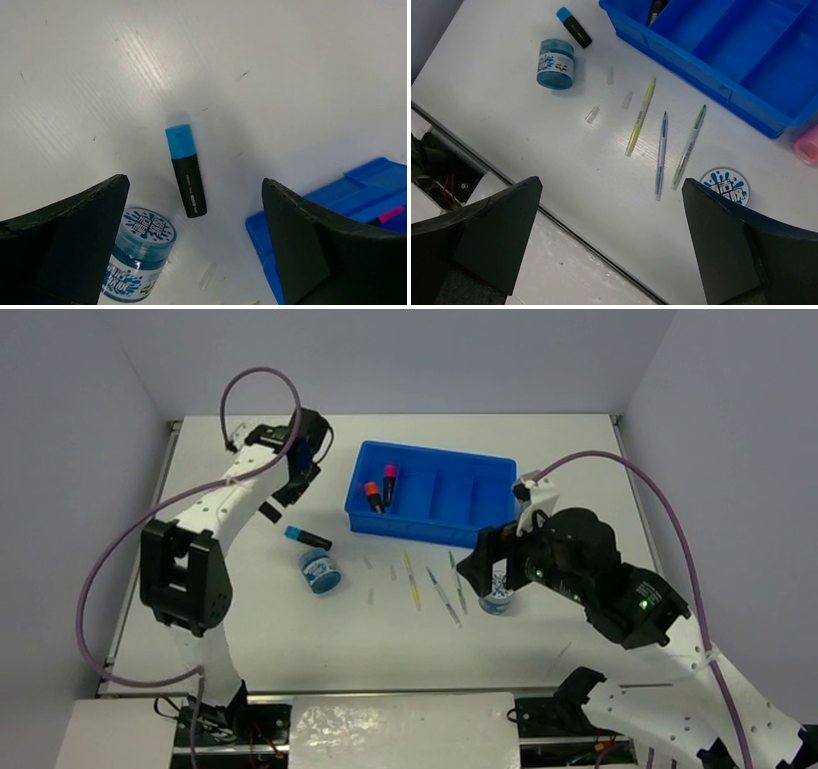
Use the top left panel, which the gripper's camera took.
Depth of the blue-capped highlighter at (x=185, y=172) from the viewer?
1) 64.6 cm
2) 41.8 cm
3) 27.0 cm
3
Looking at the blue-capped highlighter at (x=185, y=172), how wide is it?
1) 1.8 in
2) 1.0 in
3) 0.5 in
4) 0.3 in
2
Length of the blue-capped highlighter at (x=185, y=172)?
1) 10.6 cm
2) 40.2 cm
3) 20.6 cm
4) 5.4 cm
1
